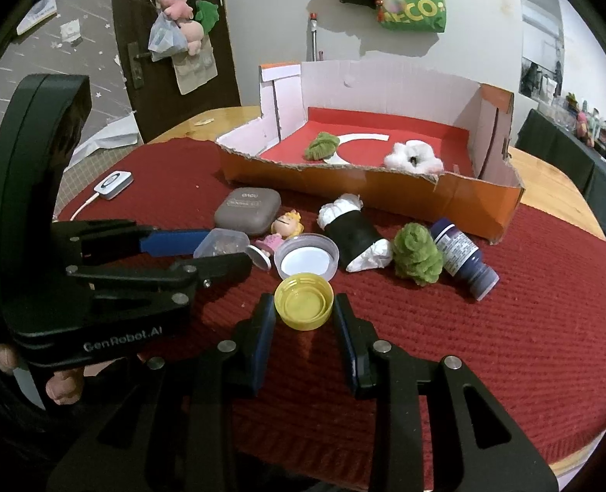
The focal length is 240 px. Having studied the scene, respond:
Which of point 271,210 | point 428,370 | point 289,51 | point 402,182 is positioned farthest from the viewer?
point 289,51

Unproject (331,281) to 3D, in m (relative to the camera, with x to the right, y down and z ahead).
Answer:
(0.018, 0.022, 0.148)

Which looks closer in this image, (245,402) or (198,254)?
(245,402)

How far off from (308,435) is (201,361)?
0.217 ft

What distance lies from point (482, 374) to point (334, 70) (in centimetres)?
39.1

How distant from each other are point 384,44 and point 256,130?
1.16 meters

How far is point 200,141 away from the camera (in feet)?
1.21

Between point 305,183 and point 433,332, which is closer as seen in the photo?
point 433,332

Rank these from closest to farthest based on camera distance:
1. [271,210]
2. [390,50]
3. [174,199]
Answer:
[271,210] → [174,199] → [390,50]

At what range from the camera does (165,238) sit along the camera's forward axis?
14.4 cm

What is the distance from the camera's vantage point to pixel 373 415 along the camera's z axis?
8.9 cm

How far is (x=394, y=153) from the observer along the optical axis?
23.4cm

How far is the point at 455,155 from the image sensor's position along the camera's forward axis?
252 millimetres

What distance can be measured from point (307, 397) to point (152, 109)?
4.373 ft

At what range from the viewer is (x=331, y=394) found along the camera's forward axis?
0.328 ft

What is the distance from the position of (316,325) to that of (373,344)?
4.7 cm

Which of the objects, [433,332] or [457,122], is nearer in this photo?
[433,332]

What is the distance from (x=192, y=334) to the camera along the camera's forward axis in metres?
0.13

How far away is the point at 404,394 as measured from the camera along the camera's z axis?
0.05 meters

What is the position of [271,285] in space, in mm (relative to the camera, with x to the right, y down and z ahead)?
(-20, 25, 150)

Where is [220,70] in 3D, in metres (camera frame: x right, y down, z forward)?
(-0.538, -1.137, 1.172)

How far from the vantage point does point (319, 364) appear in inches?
4.41

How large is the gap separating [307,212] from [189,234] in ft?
0.32
